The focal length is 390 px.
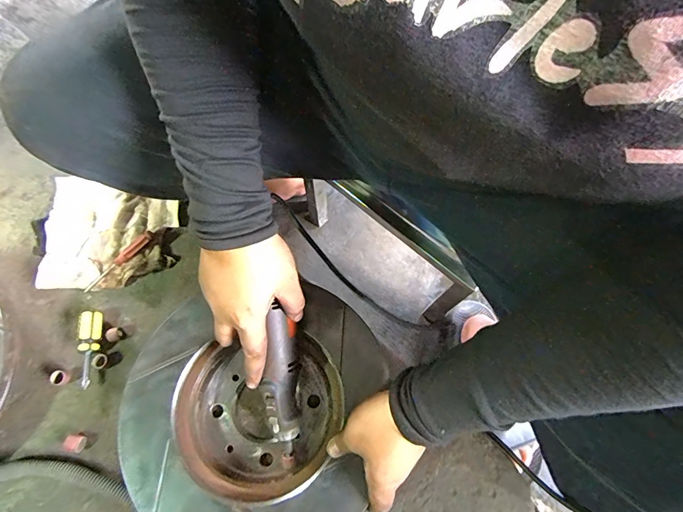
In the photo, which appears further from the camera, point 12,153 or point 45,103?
point 12,153

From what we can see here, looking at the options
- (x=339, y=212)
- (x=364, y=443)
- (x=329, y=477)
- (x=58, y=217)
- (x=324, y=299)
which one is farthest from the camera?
(x=339, y=212)

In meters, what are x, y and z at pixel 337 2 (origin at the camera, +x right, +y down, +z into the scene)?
(-0.002, -0.103, 0.157)

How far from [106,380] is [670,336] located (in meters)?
0.48

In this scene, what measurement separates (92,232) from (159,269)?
9.9 cm

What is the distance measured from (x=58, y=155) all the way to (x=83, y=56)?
8.5cm

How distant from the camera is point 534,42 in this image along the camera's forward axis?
0.14 m

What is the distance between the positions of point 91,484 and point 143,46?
15.91 inches

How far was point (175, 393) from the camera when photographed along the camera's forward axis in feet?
1.22

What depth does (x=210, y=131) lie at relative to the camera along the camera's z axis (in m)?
0.27

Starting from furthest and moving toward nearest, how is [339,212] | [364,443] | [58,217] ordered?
[339,212] → [58,217] → [364,443]

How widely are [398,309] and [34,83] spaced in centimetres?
56.2

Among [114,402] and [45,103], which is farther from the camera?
[114,402]

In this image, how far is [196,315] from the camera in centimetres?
39.3

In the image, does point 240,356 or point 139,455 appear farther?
point 240,356

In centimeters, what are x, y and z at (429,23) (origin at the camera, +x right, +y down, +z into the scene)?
(3.3, -8.8, 14.6)

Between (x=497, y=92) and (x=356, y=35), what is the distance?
0.06 meters

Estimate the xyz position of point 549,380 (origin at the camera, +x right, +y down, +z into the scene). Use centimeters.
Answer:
(12.2, 7.3, 22.7)

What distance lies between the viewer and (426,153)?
233mm

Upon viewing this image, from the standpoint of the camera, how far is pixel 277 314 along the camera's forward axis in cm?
35.5

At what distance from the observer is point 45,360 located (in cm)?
42.8

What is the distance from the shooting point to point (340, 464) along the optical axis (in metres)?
0.35

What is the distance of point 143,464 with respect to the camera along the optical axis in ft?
1.15
